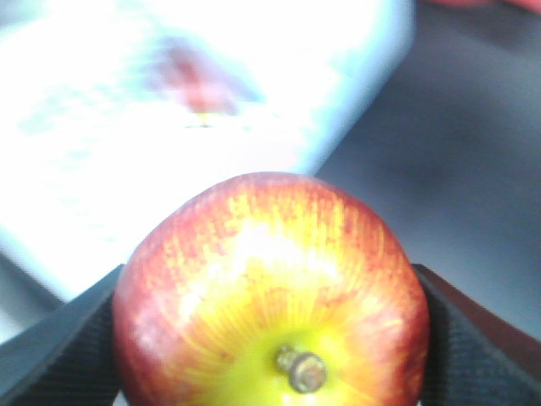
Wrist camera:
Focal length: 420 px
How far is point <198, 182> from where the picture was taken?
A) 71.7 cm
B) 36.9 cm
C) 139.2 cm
B)
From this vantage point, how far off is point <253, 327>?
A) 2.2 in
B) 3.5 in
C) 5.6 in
B)
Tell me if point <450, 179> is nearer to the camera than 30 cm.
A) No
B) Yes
A)
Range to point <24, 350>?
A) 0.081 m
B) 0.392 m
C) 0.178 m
A)
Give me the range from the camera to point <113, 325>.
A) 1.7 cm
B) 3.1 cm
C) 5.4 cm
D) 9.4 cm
D)
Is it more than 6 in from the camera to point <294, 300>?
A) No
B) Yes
A)
